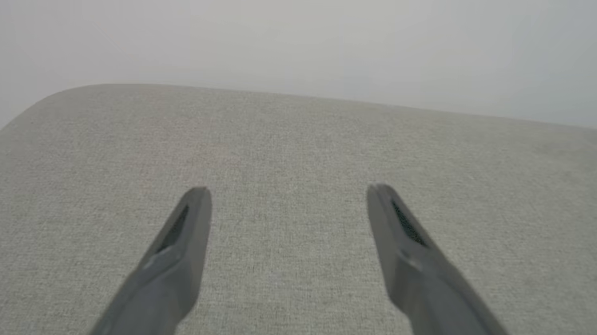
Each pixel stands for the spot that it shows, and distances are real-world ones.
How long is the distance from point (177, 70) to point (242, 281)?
0.50 m

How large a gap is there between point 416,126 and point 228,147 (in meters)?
0.21

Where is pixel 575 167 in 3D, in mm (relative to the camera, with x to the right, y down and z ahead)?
(277, -1, 396)

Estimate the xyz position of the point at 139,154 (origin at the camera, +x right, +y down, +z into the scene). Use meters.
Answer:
(-0.144, -0.012, 0.349)

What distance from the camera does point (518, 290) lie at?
26.3cm

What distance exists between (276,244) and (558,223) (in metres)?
0.23

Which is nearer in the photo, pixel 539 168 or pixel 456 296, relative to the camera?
pixel 456 296

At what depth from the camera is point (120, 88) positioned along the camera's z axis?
474mm

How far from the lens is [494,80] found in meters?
0.68

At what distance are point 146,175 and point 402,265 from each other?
28.7cm

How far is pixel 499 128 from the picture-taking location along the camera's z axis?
1.499ft

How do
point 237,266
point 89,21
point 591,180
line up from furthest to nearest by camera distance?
point 89,21 → point 591,180 → point 237,266

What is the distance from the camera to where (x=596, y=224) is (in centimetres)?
32.4

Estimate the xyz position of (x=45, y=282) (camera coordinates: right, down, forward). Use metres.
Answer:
(-0.156, 0.071, 0.238)

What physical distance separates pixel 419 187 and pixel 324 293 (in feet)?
0.46

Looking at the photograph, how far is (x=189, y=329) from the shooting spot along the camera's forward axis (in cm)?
22.2

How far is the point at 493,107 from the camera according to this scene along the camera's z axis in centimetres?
70.9

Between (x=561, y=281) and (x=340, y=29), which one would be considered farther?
(x=340, y=29)

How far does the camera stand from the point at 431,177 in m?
0.35

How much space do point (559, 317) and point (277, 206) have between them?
0.20 metres

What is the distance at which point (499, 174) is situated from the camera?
36.6 centimetres

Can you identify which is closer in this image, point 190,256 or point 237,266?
point 190,256

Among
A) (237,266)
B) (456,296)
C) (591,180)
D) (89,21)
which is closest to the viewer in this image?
(456,296)
